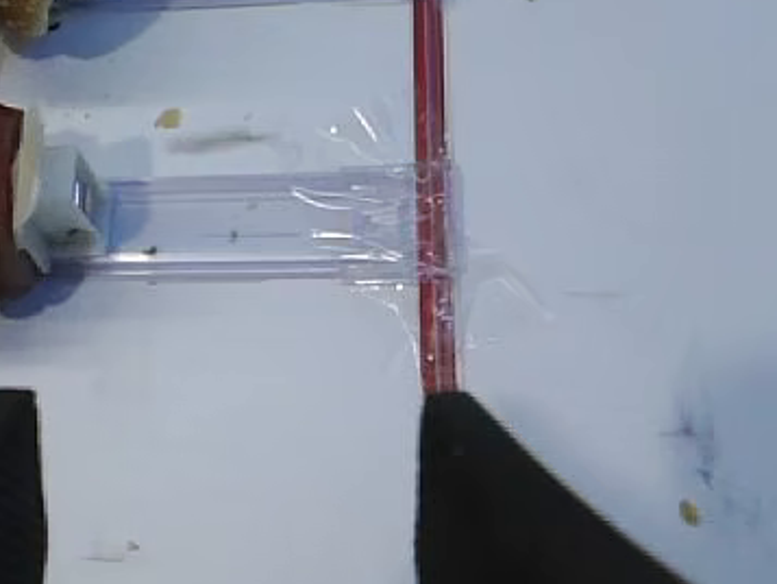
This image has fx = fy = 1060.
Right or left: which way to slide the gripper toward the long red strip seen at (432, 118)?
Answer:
Right
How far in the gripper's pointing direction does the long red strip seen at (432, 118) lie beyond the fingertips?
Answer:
Roughly 24.2 centimetres
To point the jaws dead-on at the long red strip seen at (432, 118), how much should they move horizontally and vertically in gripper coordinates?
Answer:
6.9 centimetres right / 3.9 centimetres down
